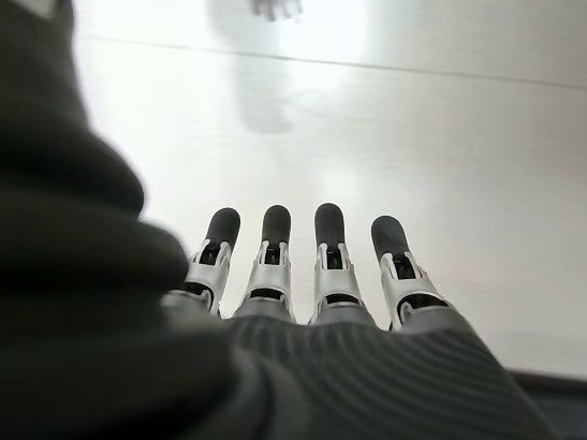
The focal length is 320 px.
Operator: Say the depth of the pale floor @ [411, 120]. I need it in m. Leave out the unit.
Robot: 0.456
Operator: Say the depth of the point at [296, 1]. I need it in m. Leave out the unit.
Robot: 0.393
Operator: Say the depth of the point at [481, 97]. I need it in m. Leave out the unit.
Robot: 0.440
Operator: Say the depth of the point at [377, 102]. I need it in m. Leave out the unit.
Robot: 0.446
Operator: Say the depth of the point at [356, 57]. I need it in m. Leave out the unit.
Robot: 0.421
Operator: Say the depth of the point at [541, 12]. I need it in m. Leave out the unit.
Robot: 0.395
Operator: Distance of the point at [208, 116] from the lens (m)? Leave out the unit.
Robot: 0.452
